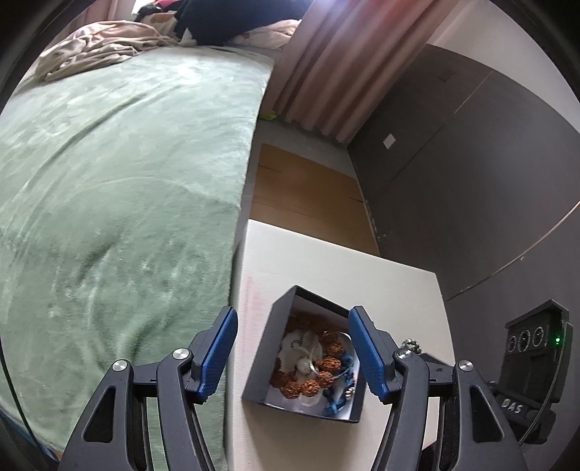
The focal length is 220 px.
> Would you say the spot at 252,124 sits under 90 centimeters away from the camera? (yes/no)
Yes
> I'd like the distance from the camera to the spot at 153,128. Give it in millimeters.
311 millimeters
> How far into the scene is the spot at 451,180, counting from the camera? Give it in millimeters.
753 millimeters
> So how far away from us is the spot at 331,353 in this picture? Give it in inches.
8 inches
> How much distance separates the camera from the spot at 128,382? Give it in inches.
2 inches
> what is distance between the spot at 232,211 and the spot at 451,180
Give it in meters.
0.93 meters
